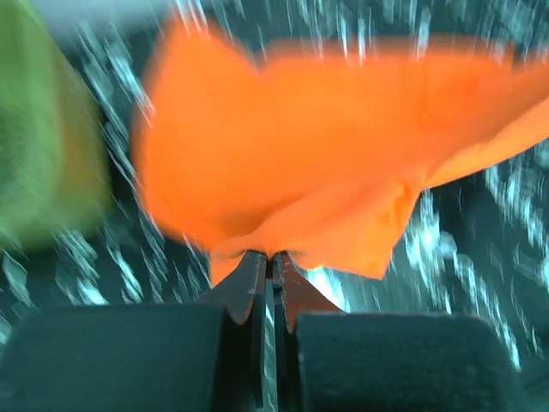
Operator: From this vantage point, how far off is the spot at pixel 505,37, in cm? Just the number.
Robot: 55.9
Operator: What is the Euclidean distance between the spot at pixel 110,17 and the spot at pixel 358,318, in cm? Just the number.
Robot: 64.0
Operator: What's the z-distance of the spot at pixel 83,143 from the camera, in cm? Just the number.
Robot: 40.6
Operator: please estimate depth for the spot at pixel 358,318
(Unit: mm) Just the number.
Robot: 34
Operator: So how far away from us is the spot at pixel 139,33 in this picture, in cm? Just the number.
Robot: 55.6
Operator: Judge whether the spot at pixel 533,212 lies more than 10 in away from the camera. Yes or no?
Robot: yes
